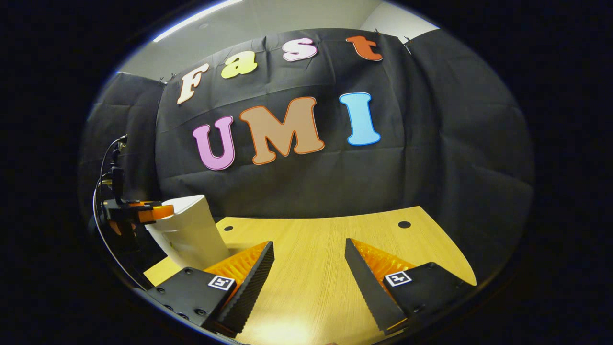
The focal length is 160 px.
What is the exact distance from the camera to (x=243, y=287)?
70mm

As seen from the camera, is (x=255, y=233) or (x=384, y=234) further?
(x=255, y=233)

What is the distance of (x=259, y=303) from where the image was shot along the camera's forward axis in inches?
11.00

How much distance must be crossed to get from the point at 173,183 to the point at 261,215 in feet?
1.974

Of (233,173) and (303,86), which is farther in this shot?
(233,173)

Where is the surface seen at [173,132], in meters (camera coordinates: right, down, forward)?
(-0.718, -0.352, 0.623)

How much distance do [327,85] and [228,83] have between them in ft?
1.685

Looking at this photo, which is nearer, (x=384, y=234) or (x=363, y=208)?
(x=384, y=234)

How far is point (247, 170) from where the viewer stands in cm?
75.8

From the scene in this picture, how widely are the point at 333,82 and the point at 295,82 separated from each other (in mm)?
172

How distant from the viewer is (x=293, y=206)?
0.783m

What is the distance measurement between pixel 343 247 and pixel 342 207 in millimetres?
280

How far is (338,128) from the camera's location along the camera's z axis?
621mm

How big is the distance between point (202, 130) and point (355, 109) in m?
0.767

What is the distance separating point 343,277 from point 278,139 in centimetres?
65.4

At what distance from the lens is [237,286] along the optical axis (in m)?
0.070

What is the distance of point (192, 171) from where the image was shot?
29.03 inches

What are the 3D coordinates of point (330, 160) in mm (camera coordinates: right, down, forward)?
(133, -134, 674)

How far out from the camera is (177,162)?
69.3 cm

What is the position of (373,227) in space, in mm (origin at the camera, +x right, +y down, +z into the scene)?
(301, 187, 575)

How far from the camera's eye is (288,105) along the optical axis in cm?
62.1
